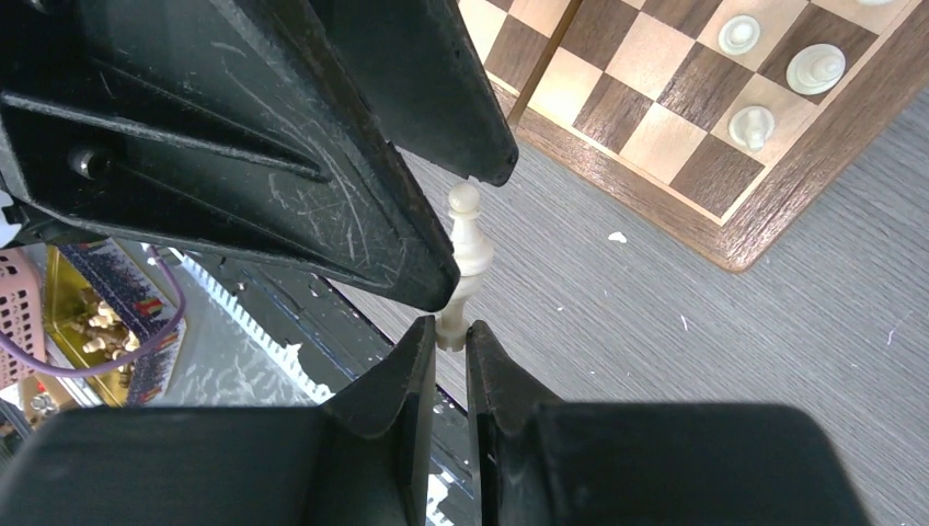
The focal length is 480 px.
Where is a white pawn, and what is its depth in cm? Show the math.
Pixel: (472, 246)
Edges: (458, 350), (475, 186)
Size in pixels = sqrt((475 - 458)^2 + (350 - 186)^2) = 165 px
True size ≈ 4.7 cm
Depth = focal length * true size / size in pixels = 480 * 4.7 / 165 = 13.7 cm
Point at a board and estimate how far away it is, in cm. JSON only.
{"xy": [620, 87], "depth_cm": 23.8}
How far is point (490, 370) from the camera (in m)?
0.096
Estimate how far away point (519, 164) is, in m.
0.304
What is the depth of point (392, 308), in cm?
39.2
